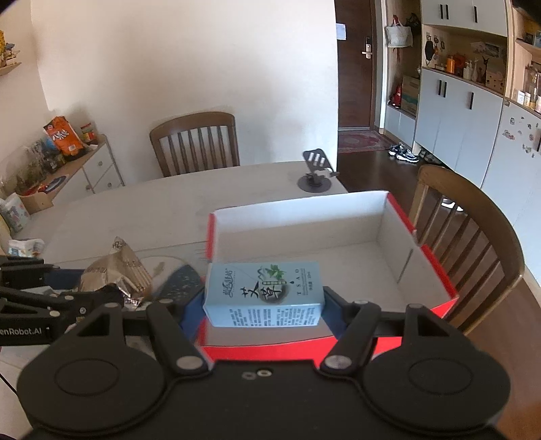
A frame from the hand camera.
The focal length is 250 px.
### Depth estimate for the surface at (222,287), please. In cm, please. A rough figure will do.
About 13cm.

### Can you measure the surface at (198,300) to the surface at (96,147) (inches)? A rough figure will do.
About 52in.

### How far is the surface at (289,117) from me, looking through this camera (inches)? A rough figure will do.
About 48in.

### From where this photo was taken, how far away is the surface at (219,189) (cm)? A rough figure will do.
About 61cm.

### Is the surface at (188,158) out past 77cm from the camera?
Yes.

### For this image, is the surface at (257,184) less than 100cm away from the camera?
Yes.

